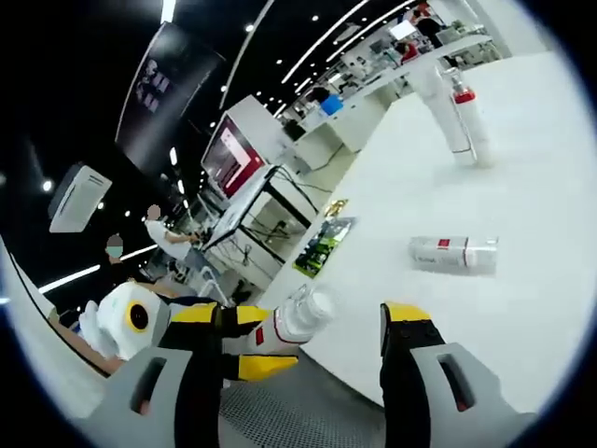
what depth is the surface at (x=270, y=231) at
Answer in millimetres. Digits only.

2458

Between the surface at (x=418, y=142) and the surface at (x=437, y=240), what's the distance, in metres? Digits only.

0.359

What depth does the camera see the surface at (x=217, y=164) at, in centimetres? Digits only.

72.6

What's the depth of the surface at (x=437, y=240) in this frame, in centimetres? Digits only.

19.5

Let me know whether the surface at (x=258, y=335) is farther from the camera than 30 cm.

No

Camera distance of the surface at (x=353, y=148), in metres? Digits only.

2.977

